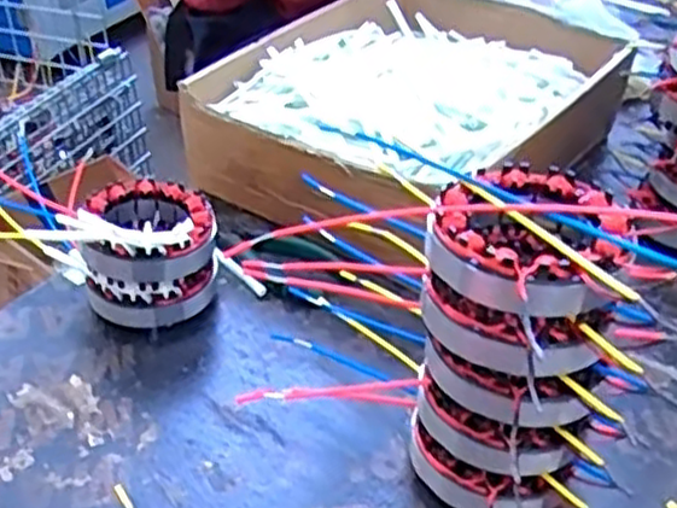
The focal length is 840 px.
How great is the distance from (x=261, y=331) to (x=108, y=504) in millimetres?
157

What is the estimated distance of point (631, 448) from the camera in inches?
19.10

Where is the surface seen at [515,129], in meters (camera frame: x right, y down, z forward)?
(0.128, -0.090, 0.628)

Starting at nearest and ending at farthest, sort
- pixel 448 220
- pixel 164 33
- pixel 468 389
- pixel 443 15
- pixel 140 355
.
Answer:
pixel 448 220, pixel 468 389, pixel 140 355, pixel 443 15, pixel 164 33

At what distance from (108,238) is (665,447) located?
34.4 centimetres

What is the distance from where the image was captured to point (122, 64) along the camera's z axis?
1.374m

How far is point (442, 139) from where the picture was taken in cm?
60.0

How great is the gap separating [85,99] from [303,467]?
3.343 ft

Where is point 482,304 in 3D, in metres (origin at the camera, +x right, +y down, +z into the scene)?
(0.061, 0.022, 0.367)

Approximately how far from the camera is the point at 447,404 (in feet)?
1.380

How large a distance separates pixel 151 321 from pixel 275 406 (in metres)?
0.102

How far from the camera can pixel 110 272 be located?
51.1cm

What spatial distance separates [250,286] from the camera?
0.583m

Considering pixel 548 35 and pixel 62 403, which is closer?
pixel 62 403

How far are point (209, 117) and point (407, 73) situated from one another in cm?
16.6

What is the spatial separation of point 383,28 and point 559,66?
0.159 m

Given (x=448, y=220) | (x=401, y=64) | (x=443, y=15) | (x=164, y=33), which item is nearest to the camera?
(x=448, y=220)

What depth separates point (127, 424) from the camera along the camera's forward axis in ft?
1.579

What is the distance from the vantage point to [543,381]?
0.382 metres

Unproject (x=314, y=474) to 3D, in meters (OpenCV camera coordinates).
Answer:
(-0.014, 0.122, 0.462)

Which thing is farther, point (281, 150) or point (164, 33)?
point (164, 33)

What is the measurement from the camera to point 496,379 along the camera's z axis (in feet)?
1.263

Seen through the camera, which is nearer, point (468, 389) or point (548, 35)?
point (468, 389)
